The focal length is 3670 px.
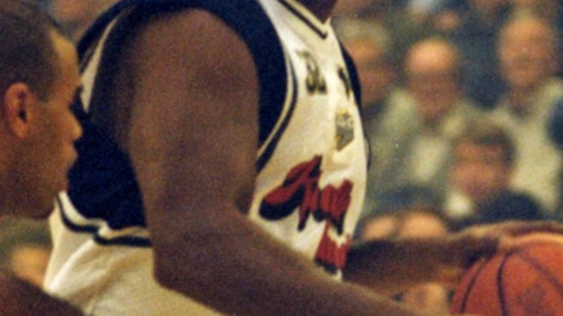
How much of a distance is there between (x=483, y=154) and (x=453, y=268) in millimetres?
5646

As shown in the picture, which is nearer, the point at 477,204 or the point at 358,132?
the point at 358,132

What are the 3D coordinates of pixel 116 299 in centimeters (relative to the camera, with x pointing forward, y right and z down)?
(679, -30, 26)

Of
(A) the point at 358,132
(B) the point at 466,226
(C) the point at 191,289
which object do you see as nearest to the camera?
(C) the point at 191,289

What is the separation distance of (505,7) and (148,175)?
27.0 feet

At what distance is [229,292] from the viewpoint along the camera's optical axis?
5.86m

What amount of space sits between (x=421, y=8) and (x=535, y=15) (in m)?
0.97

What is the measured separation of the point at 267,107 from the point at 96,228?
20.6 inches

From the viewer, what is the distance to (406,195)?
13.6 m

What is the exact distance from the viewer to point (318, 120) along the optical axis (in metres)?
6.73

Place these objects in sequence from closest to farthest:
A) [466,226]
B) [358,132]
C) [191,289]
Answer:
[191,289] → [358,132] → [466,226]

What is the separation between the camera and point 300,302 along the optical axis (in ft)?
19.1

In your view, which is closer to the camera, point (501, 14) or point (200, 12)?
point (200, 12)

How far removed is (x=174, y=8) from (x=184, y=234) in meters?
0.58

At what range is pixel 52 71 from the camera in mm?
5913

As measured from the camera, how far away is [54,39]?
592 cm

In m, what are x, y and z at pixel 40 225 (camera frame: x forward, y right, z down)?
(13.15, -0.86, 0.24)

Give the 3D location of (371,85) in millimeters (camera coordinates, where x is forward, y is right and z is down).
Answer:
(14048, 344, -277)

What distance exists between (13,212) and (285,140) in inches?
26.6

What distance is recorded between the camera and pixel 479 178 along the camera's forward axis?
518 inches

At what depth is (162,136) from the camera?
6038 millimetres

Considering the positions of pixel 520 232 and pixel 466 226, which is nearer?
pixel 520 232

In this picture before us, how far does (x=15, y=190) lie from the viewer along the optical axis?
19.7ft
